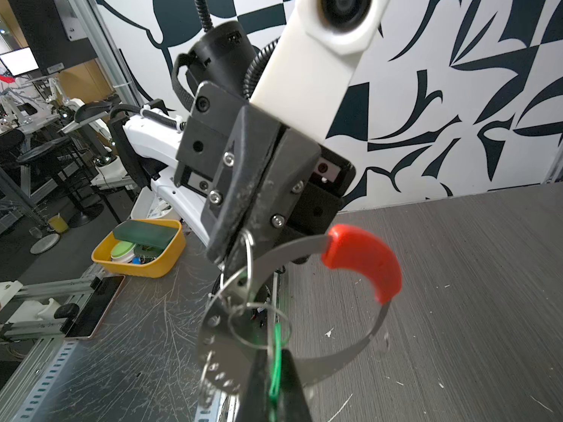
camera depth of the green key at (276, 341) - 90 mm.
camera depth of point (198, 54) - 196 mm.
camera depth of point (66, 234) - 2376 mm.
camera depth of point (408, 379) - 399 mm.
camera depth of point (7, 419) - 458 mm.
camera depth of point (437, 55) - 554 mm.
